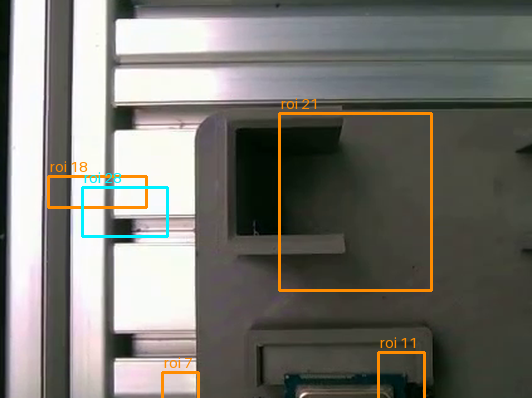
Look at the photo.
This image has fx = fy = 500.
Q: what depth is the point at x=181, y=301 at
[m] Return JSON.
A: {"estimate_m": 0.175}
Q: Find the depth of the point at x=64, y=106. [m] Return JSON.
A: {"estimate_m": 0.187}
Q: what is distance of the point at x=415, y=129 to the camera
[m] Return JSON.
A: {"estimate_m": 0.166}
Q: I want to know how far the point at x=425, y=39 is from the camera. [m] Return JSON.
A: {"estimate_m": 0.176}
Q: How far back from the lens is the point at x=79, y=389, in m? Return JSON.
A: {"estimate_m": 0.177}
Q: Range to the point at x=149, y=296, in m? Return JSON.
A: {"estimate_m": 0.177}
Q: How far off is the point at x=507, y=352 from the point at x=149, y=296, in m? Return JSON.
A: {"estimate_m": 0.124}
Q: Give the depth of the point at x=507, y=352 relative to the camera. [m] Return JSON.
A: {"estimate_m": 0.157}
